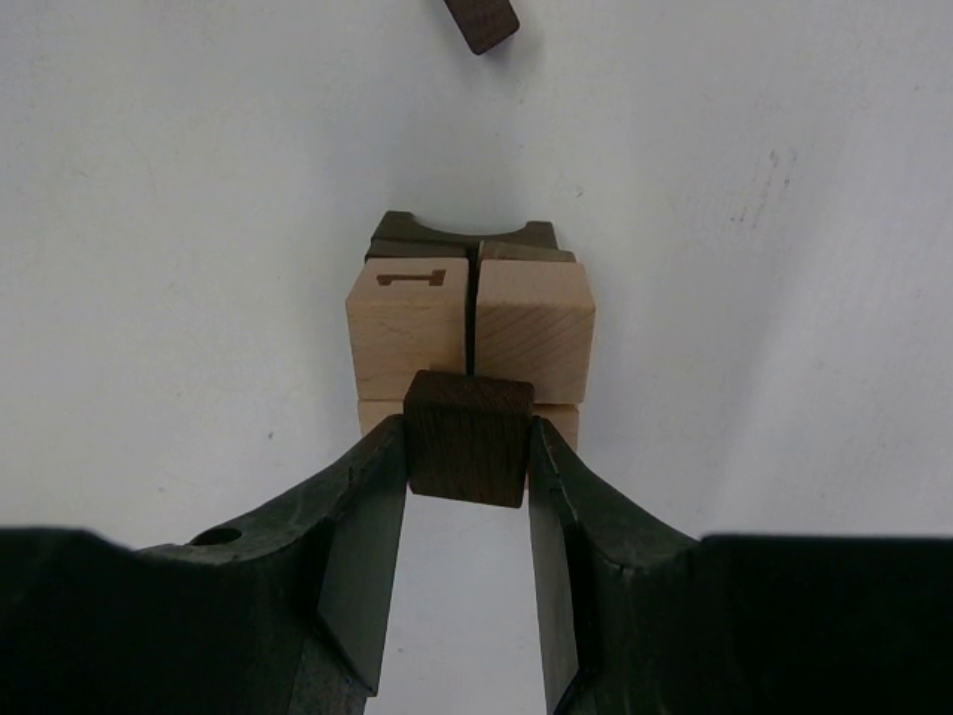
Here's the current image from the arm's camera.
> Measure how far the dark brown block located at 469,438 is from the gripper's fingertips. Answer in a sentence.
The dark brown block located at 469,438 is located 11 millimeters from the end effector's fingertips.
